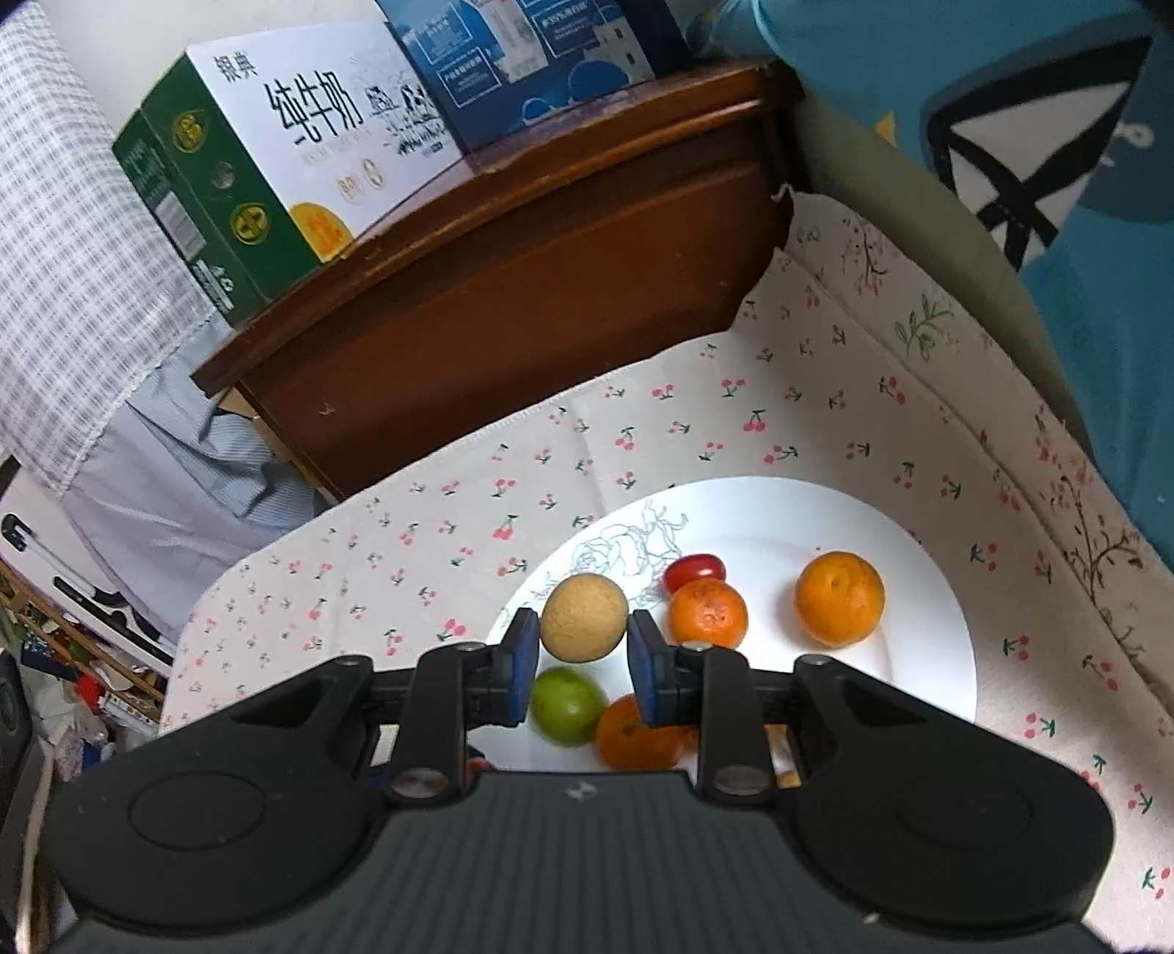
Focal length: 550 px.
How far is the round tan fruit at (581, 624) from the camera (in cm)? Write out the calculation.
Actual size ≈ 2.5 cm
Opposite edges: (572, 662), (594, 574)
Size in pixels = √((594 − 572)² + (662 − 574)²) = 91 px
Depth = focal length × actual size ÷ size in pixels = 550 × 2.5 ÷ 91 = 15.1 cm
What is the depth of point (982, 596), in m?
0.16
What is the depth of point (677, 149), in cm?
26.9
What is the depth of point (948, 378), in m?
0.18
